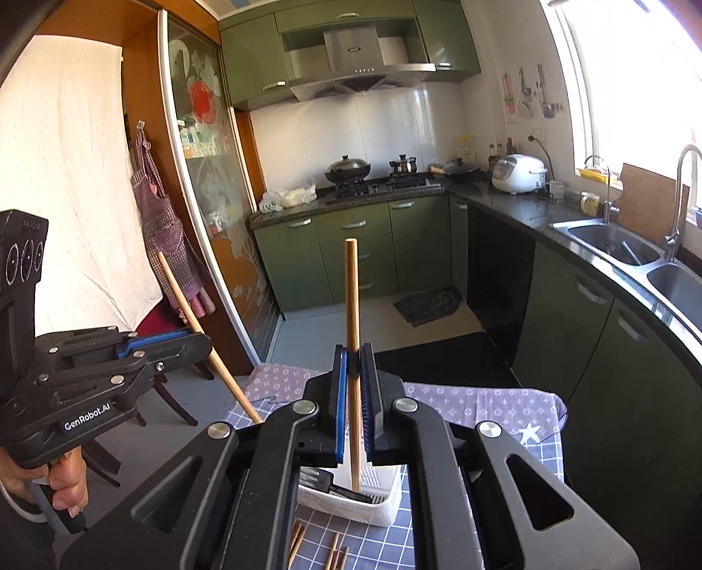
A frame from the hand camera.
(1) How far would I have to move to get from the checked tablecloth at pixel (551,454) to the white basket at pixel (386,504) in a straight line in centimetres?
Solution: ~29 cm.
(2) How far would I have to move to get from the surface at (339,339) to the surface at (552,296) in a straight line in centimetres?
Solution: ~129 cm.
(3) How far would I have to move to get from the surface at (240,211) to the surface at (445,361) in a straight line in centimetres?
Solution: ~151 cm.
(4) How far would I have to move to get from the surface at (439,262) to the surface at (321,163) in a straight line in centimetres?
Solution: ~116 cm.
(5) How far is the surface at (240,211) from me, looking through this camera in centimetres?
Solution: ~155 cm.
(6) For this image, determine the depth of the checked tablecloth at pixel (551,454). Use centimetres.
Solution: ~26 cm.
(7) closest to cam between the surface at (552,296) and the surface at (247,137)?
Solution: The surface at (552,296).
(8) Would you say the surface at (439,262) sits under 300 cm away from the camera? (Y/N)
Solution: Y.
